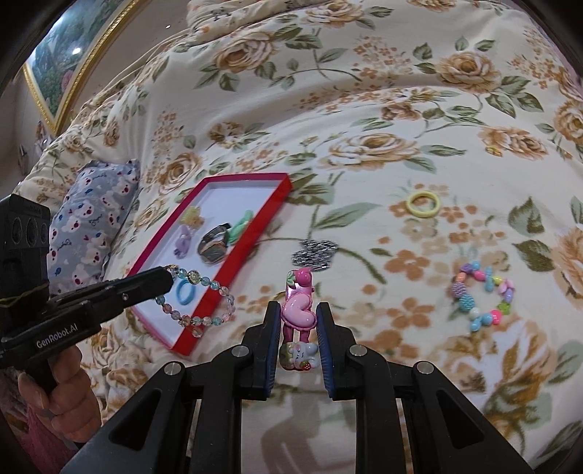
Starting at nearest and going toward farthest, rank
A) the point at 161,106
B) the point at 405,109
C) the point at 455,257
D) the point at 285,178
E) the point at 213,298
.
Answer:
the point at 455,257 < the point at 213,298 < the point at 285,178 < the point at 405,109 < the point at 161,106

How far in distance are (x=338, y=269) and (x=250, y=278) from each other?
10.3 cm

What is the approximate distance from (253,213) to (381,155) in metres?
0.214

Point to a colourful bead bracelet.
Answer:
[481, 295]

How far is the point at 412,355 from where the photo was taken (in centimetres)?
13.2

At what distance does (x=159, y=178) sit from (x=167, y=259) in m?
0.423

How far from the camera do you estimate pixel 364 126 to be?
365 millimetres

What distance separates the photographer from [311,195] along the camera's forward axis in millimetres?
314

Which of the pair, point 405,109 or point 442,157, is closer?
point 442,157

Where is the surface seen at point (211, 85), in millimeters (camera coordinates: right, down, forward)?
(-232, -451, 460)

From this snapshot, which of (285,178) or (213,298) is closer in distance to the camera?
(213,298)

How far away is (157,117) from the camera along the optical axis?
20.37 inches

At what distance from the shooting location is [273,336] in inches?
3.62

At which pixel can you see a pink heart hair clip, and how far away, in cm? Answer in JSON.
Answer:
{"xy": [298, 310], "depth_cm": 11.7}

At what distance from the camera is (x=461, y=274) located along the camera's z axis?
15.4 cm

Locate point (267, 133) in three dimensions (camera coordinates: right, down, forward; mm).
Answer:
(-73, -296, 514)

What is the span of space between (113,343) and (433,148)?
671 mm

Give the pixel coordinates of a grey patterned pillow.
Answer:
[91,215]

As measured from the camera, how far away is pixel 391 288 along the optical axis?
18.1 centimetres

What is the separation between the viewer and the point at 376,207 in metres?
0.249
